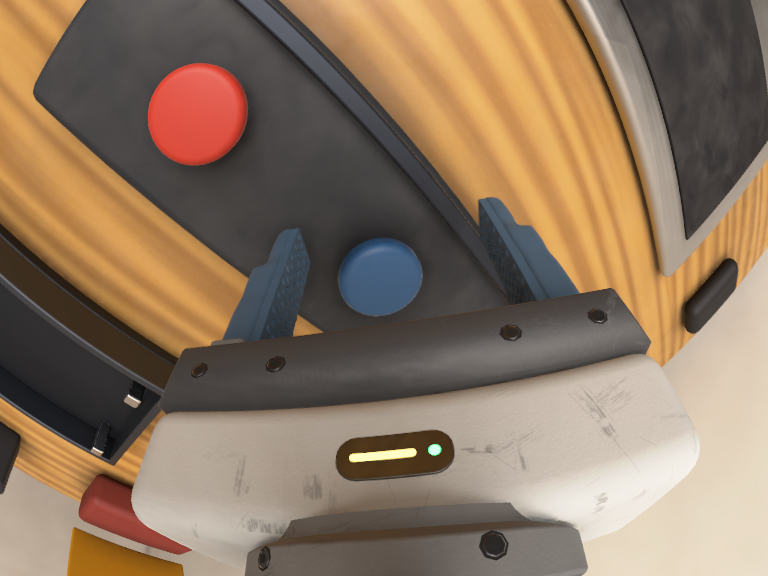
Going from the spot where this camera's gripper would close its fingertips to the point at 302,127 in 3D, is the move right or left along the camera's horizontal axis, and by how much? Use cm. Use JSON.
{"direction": "left", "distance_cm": 4.2}

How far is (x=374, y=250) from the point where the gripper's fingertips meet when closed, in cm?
1.5

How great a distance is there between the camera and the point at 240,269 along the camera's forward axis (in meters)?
0.19

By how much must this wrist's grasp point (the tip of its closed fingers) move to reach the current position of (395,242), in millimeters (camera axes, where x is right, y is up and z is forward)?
(3, -3, 15)

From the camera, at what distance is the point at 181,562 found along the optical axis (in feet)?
3.47

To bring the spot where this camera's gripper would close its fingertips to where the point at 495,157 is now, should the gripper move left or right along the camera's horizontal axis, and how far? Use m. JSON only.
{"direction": "right", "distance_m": 0.069}

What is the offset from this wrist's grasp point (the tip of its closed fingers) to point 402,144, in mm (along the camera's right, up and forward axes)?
(6, 43, 1)

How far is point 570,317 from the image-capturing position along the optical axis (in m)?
0.07

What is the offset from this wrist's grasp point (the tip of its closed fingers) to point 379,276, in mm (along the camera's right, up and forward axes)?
(-5, -20, 18)

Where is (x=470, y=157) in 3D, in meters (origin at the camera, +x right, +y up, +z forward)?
(0.055, 0.082, 0.212)

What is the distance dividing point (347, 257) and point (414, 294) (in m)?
0.04

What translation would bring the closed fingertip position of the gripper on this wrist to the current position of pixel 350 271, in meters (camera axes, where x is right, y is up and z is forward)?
(-0.019, -0.018, 0.013)

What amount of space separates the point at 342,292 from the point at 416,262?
0.04 meters

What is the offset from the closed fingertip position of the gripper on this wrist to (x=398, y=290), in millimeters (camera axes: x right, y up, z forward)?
(4, -27, 25)

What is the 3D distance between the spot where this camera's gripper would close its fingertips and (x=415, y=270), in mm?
30

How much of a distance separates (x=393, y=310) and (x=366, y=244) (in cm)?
4.1

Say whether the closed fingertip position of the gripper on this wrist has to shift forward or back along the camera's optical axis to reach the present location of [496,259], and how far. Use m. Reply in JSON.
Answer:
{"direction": "back", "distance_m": 0.027}

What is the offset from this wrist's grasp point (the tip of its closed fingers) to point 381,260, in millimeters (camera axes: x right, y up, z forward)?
(-4, -13, 13)

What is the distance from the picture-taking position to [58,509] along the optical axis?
1016mm

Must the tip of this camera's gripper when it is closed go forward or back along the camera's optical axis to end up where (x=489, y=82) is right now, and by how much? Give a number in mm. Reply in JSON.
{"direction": "forward", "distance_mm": 25}
